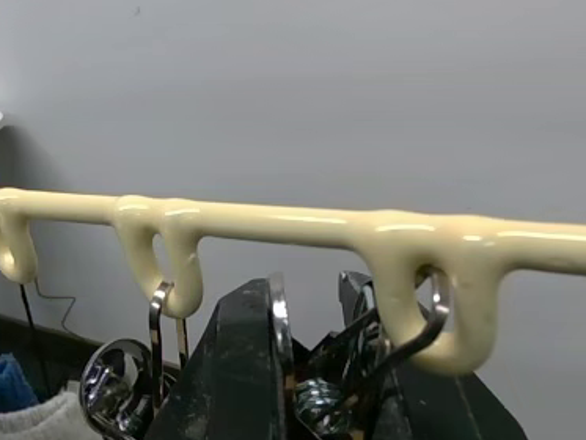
The distance between the camera and the surface at x=424, y=275 comes out to three inches.
The actual distance between the surface at x=280, y=324 and the surface at x=457, y=263 is close to one inch.
The distance between the camera and the surface at x=512, y=266 comes out to three inches.
The photo places the surface at x=457, y=263 at a depth of three inches.
From the lens, the surface at x=401, y=387 is about three inches away.
Measured from the camera, the surface at x=280, y=324 is three inches away.
Relative to the camera, the surface at x=357, y=426 sits at a depth of three inches.
